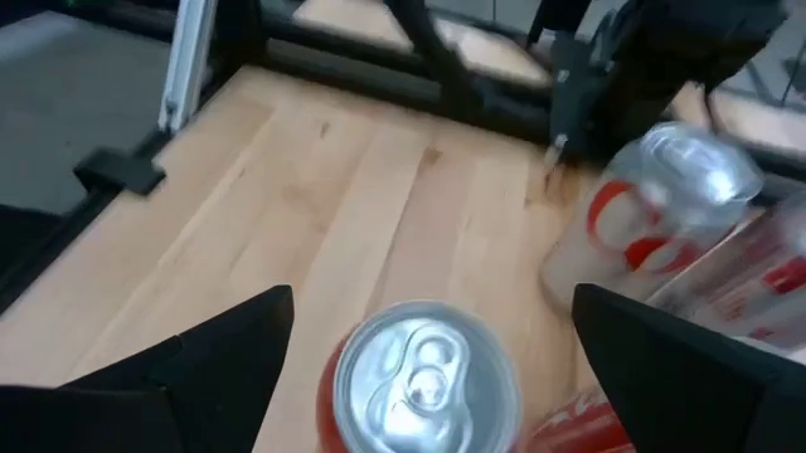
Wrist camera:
[INFO] fingertips → the red can at column 581, row 428 (centimetres): 11
[INFO] estimated depth of the silver cola can at column 664, row 205 (centimetres): 19
[INFO] sideways move to the silver cola can at column 664, row 205 (centimetres): 11 right
[INFO] forward gap from the jaw tips along the tool axis to the silver-and-red can at column 739, row 291 (centimetres): 10
[INFO] the silver-and-red can at column 739, row 291 side relative to gripper (left/right): right
